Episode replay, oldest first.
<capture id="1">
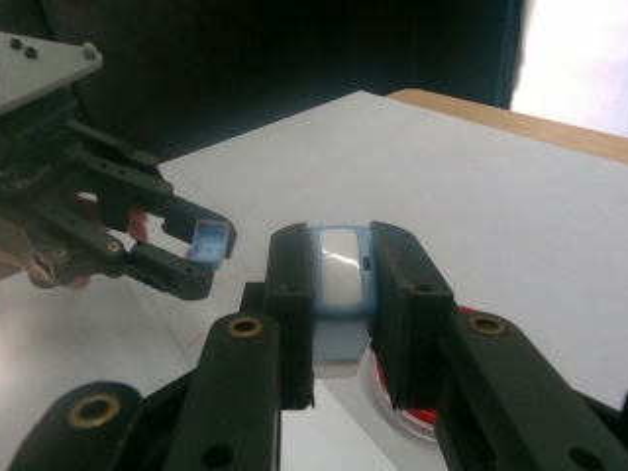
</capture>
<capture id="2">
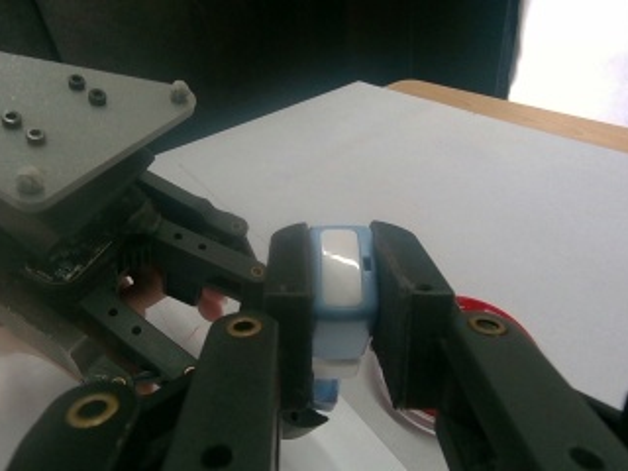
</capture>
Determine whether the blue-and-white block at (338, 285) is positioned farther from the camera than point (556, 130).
Nope

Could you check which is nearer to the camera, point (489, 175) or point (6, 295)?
Between point (489, 175) and point (6, 295), the one more in the foreground is point (6, 295).

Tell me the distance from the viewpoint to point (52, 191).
Seen from the camera, point (52, 191) lies at a depth of 3.7 inches.

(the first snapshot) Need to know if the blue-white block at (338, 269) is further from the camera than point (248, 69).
Nope

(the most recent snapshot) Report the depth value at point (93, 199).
Along the camera's viewing axis, point (93, 199) is 4.7 inches out.

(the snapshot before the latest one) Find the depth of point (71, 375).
The camera sees point (71, 375) at a depth of 10.1 inches.

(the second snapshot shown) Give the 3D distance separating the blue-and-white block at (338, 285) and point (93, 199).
distance from the blue-and-white block at (338, 285) to point (93, 199) is roughly 3.2 inches

